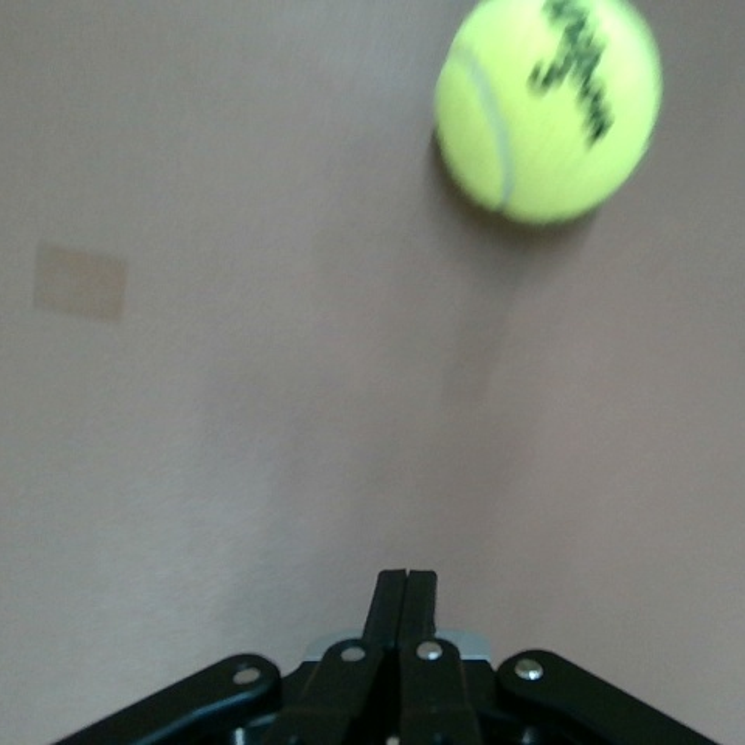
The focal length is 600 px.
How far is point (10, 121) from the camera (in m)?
0.199
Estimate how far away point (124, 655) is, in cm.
24.3
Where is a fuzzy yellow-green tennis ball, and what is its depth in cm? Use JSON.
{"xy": [550, 84], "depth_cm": 16.4}
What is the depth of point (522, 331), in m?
0.237
